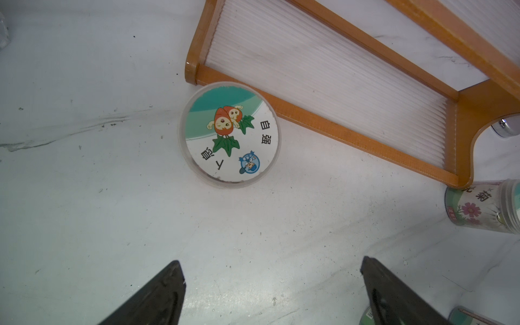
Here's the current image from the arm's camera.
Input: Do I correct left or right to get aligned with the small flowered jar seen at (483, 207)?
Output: Right, no doubt.
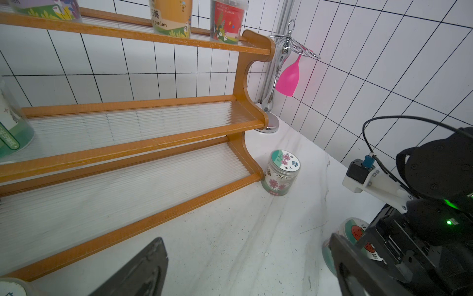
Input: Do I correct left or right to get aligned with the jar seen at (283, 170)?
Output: Right, no doubt.
